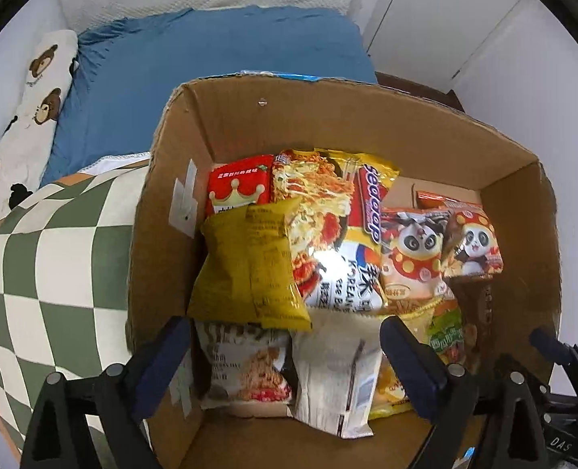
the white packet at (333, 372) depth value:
125 millimeters
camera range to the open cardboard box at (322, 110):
147 millimeters
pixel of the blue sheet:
(199, 71)
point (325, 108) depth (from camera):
145 millimeters
